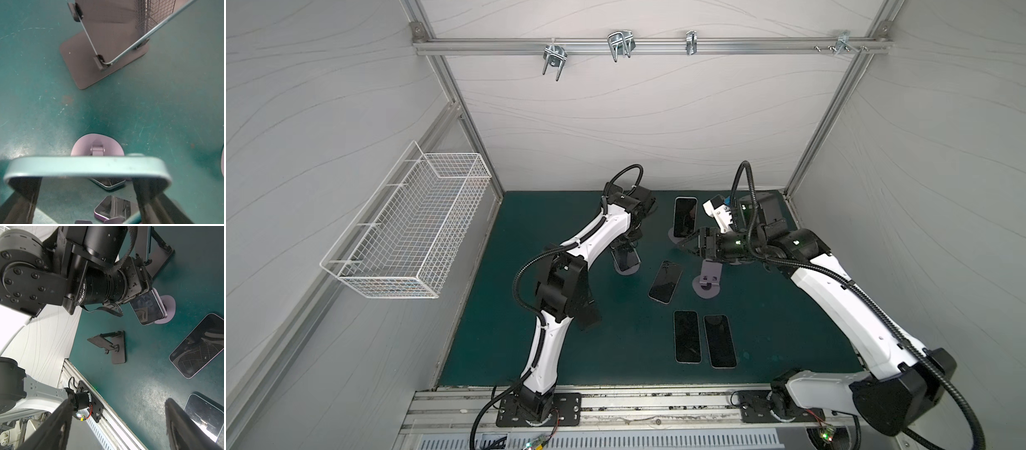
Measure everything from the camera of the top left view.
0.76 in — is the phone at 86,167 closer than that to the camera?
No.

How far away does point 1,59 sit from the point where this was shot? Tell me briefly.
About 6.3 in from the camera.

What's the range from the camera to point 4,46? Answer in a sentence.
Its depth is about 6.3 in.

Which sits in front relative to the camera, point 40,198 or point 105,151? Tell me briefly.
Point 40,198, I think.

